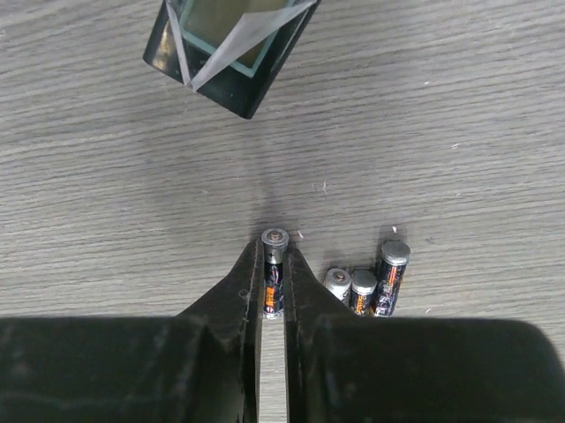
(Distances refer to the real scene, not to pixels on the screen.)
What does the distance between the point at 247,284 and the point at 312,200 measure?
4.6 centimetres

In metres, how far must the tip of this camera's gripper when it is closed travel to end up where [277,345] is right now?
0.061

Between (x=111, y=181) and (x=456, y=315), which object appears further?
(x=456, y=315)

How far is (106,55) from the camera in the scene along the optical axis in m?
0.110

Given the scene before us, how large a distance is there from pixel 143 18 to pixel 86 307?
134 millimetres

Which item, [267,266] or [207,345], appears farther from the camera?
[267,266]

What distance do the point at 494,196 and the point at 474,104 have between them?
0.118ft

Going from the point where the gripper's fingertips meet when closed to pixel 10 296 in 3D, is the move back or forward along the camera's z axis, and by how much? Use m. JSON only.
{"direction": "forward", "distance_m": 0.026}

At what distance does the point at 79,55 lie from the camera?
0.361 feet

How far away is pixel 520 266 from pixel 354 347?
0.146m

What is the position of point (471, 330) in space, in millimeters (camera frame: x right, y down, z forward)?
(17, 10, 33)

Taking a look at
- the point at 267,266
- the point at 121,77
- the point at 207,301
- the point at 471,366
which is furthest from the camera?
the point at 267,266

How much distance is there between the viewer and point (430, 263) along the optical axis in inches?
5.92

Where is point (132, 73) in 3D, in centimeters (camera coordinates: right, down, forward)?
(-4.4, -4.1, 11.3)

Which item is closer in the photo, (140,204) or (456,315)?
(140,204)

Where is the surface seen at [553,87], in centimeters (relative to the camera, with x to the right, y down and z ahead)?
(7.8, -3.6, 10.9)

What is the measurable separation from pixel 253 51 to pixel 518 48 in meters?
0.074

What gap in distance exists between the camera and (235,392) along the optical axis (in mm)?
59

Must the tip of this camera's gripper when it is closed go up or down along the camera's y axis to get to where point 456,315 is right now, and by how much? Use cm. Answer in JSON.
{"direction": "down", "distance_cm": 2.8}

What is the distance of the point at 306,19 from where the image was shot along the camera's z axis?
0.080 m

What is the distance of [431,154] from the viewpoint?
0.404 feet

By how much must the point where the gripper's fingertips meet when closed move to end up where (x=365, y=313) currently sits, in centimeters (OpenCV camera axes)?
(3.7, 2.4, 0.6)

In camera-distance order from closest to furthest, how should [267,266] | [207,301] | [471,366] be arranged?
[471,366] → [207,301] → [267,266]

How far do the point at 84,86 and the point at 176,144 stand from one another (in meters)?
0.032

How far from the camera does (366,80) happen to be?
0.362 ft

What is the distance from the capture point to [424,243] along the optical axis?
0.145 metres

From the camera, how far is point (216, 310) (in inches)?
3.26
